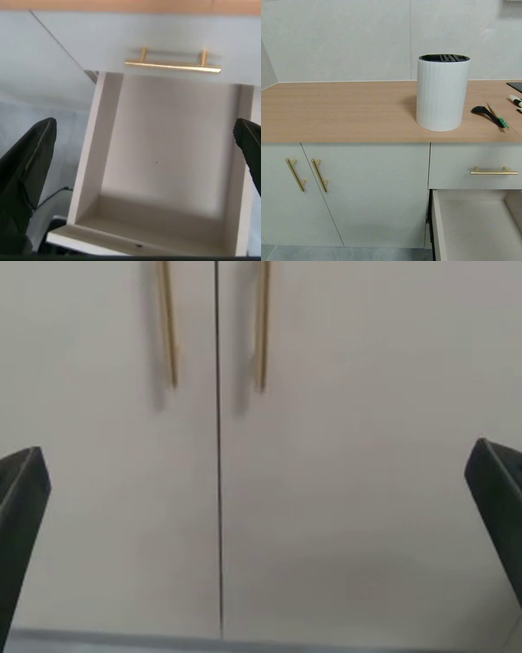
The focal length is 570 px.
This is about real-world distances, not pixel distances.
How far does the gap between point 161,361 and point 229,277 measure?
0.099 metres

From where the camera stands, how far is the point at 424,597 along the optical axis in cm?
71.2

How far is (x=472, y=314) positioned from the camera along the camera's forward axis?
477 millimetres

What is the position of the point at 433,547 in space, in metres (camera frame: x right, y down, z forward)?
(0.194, 0.102, 0.654)

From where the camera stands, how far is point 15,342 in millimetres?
495

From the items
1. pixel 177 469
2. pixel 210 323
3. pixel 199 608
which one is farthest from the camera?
pixel 199 608

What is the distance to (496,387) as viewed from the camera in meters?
0.519

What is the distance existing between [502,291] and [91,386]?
1.168ft

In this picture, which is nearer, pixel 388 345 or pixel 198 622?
pixel 388 345

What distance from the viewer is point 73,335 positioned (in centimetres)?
49.1

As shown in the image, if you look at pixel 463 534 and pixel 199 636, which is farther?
pixel 199 636

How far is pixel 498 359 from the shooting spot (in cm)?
50.2

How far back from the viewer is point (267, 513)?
0.625 meters

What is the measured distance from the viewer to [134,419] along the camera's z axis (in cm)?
54.6

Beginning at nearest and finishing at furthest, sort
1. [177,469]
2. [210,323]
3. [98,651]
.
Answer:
[210,323] < [177,469] < [98,651]

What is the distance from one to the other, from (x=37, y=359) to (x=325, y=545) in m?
0.367

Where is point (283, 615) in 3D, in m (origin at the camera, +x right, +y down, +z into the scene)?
(0.029, 0.209, 0.746)

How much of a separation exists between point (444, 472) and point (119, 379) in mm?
330

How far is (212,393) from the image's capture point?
20.72 inches

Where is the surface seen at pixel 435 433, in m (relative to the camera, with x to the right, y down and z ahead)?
(0.163, -0.022, 0.552)

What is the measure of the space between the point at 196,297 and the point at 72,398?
16.0 cm

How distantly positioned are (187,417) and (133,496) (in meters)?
0.126

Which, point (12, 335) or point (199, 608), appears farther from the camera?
point (199, 608)
